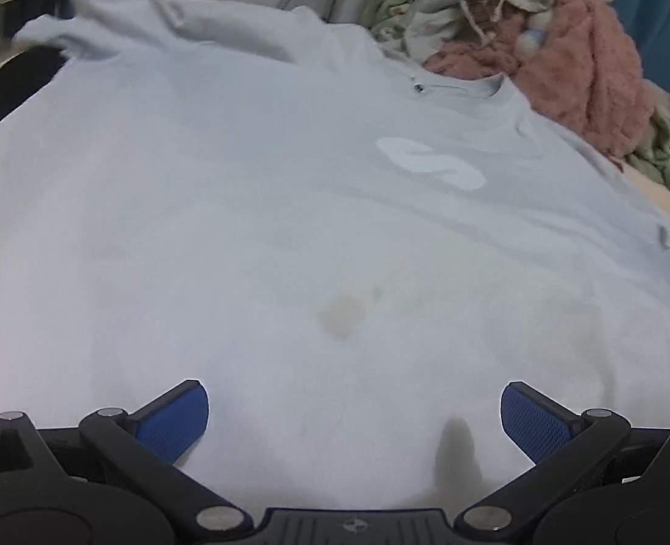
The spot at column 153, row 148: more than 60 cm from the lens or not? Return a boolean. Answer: false
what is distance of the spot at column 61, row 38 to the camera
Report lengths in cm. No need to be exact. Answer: Roughly 29 cm from the viewpoint.
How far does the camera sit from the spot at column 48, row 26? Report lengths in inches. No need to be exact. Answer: The spot at column 48, row 26 sits about 12 in away.
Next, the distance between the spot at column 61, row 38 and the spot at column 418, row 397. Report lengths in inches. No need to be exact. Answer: Roughly 15 in.
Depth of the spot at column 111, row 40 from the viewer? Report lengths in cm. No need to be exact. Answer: It's roughly 31 cm from the lens.
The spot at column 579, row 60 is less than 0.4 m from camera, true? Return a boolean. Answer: false
